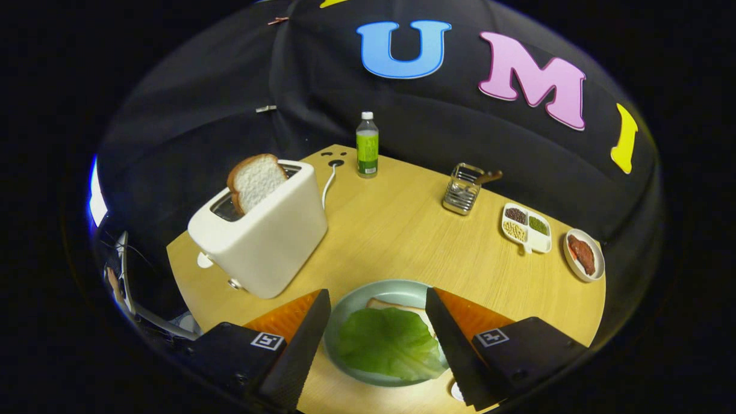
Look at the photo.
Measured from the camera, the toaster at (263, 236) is 22.8 cm away.
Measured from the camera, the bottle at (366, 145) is 51.4 cm away.
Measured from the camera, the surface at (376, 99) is 61.6 cm away.
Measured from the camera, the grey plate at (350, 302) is 25.8 cm away.
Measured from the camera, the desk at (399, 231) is 41.1 cm away.
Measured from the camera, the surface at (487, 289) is 27.9 cm away.
